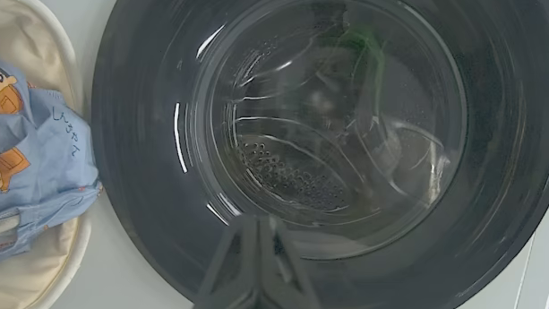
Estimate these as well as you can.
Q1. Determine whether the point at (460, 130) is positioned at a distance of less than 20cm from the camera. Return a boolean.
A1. false

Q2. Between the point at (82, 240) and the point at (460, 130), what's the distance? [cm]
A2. Roughly 45.0cm in a straight line.

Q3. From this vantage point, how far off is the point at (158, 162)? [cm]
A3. 50.3cm from the camera.

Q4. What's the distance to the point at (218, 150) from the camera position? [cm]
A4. Estimated at 54.5cm.

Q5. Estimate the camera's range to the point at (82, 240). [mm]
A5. It's 515mm away.

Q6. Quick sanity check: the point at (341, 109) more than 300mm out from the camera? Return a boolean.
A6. true

